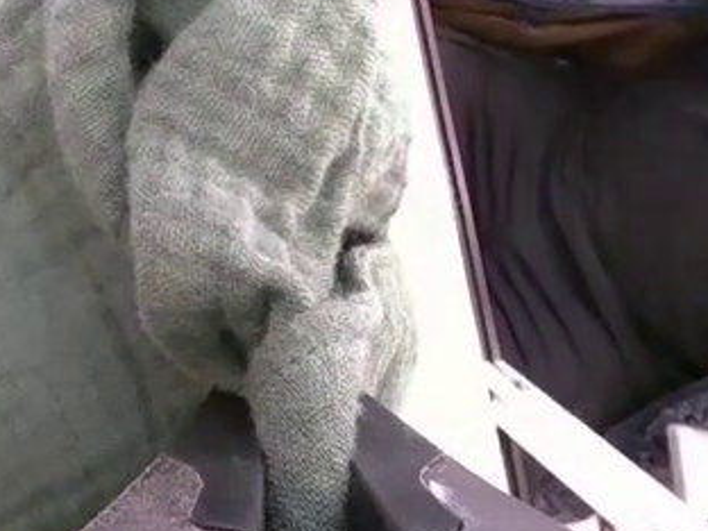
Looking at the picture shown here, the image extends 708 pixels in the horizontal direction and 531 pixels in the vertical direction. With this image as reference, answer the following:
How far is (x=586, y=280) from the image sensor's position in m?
0.775

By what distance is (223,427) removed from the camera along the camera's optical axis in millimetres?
79

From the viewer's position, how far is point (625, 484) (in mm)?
340

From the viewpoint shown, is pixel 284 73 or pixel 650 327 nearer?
pixel 284 73

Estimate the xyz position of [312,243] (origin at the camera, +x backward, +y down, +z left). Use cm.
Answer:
(-9.0, -0.3, 0.5)

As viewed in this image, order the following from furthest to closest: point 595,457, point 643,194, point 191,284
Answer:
point 643,194 > point 595,457 > point 191,284

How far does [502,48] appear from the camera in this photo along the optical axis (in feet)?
2.809

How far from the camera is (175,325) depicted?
85 millimetres

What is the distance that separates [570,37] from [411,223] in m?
0.517

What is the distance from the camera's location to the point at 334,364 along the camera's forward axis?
0.272 ft

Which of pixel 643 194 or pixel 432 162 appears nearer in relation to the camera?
pixel 432 162

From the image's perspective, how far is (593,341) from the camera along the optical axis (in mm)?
770

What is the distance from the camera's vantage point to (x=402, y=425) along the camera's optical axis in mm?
83

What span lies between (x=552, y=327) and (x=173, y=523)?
74.9cm

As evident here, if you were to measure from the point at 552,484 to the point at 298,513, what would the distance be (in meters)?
0.313

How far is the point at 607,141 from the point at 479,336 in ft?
1.530

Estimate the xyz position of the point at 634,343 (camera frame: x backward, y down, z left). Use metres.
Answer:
(-0.765, 0.075, -0.263)

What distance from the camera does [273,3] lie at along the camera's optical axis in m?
0.089

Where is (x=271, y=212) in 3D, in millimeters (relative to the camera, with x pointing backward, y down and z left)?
(-88, -6, 10)

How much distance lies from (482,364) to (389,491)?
0.310m

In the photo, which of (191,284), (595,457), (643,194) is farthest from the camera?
(643,194)

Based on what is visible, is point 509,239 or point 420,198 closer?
point 420,198

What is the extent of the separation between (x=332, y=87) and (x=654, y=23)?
73.1cm
